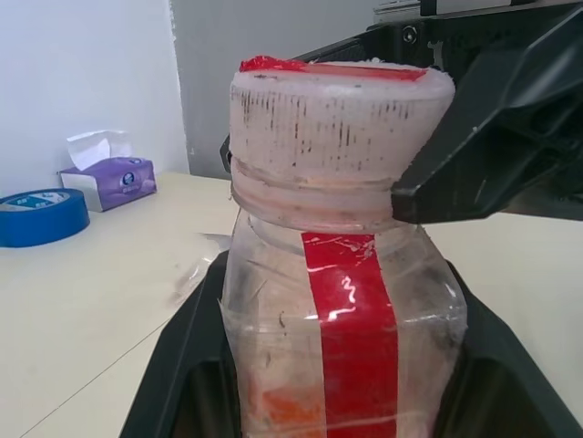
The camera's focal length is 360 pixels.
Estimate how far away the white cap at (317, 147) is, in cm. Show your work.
True size ≈ 3.2 cm
Opposite edges: (230, 147), (421, 147)
Size in pixels = 421 - 230 = 191 px
Distance = focal length * true size / size in pixels = 360 * 3.2 / 191 = 6.0 cm
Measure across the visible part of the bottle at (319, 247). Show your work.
True size ≈ 3.9 cm
Opposite edges: (231, 247), (434, 247)
Size in pixels = 434 - 231 = 203 px
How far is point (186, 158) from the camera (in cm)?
85.0
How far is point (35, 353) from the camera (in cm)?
27.8
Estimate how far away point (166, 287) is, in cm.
35.7
